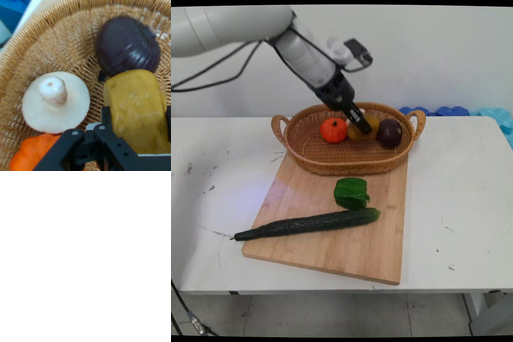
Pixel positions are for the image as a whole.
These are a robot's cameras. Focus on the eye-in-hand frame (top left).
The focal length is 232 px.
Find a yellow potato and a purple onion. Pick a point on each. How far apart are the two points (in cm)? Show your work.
Yellow potato: at (137, 111), depth ≈ 17.9 cm
Purple onion: at (128, 44), depth ≈ 24.1 cm
Difference in the image plane ≈ 6.5 cm
Depth difference = 24.1 − 17.9 = 6.2 cm
Total distance = √(difference in the image plane² + depth difference²) = √(6.5² + 6.2²) = 9.0 cm
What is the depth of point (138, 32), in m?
0.245
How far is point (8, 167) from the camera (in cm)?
28.6
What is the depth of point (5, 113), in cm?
27.2
